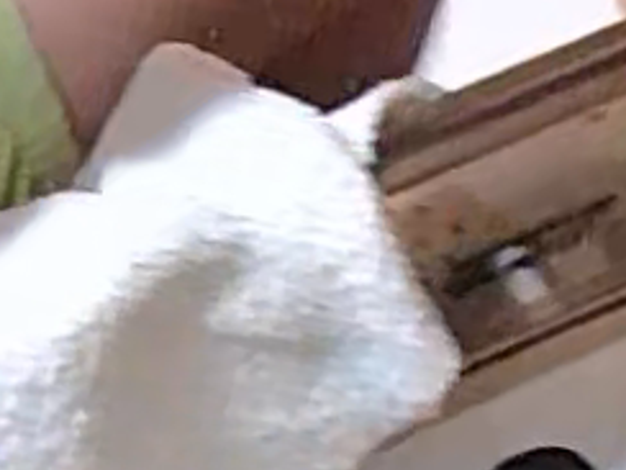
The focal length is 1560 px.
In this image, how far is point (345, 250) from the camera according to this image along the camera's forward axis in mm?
271

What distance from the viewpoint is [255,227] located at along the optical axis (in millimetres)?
268

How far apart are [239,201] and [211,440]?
4.8 cm

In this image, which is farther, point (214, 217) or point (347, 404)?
point (347, 404)

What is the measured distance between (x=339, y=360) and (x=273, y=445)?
0.025 metres

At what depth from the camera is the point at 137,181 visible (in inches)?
10.81

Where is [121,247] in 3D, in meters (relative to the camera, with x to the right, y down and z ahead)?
(-0.033, 0.002, 0.265)

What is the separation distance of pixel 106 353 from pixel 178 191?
1.20 inches

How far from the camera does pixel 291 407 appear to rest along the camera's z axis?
29.5 cm

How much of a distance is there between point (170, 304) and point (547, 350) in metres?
0.354

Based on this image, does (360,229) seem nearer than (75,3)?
Yes

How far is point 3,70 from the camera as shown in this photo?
1.686ft

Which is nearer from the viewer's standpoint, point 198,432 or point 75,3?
point 198,432

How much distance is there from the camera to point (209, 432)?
0.938ft

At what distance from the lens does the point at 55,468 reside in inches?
10.58

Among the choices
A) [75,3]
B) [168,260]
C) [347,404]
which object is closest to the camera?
[168,260]

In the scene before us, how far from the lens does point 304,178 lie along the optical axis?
27.3 centimetres

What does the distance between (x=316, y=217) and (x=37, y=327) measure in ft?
0.169

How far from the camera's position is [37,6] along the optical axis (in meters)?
0.530

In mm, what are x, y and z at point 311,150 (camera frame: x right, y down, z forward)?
(0, -15, 276)

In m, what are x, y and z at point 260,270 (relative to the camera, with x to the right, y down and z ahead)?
(-0.009, 0.006, 0.272)

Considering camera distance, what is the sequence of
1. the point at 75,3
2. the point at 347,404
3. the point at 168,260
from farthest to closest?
the point at 75,3 → the point at 347,404 → the point at 168,260
